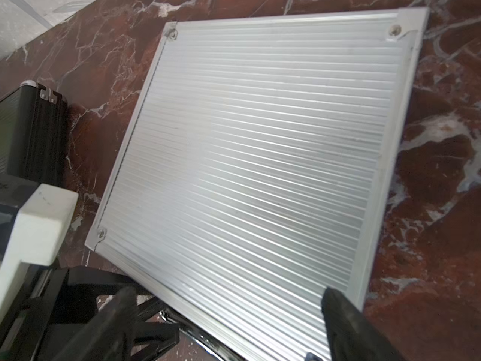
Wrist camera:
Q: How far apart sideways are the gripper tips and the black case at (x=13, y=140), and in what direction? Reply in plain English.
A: The arm's lateral step to align the jaws with the black case at (x=13, y=140) is 27.0 cm to the left.
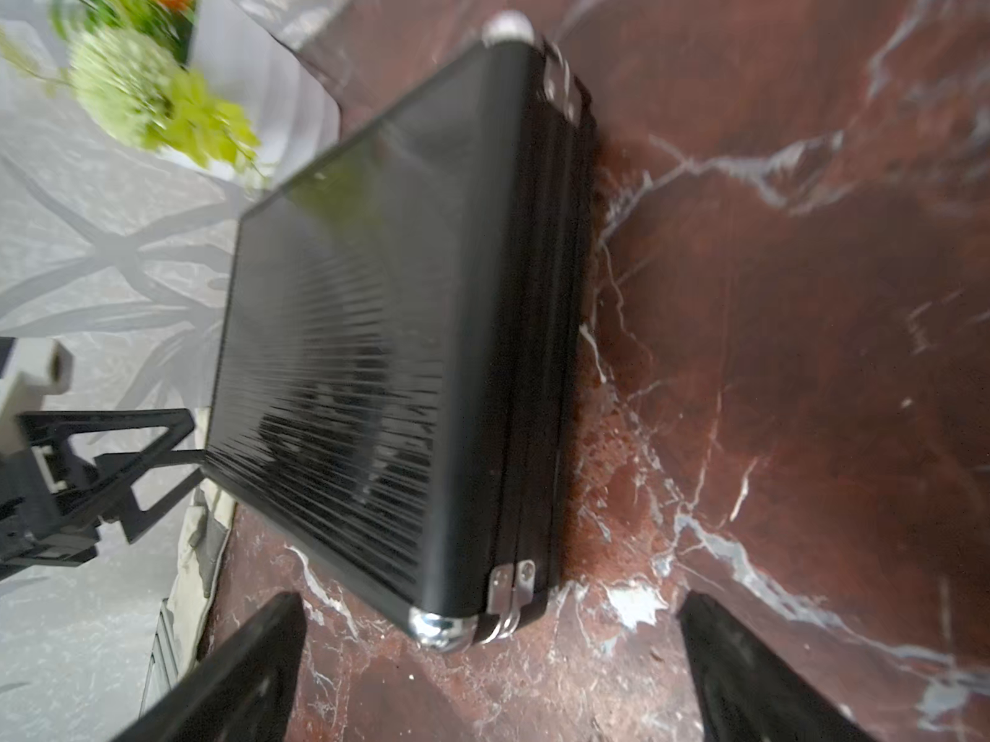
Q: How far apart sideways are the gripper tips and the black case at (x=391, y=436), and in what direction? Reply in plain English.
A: The arm's lateral step to align the jaws with the black case at (x=391, y=436) is 3.6 cm to the left.
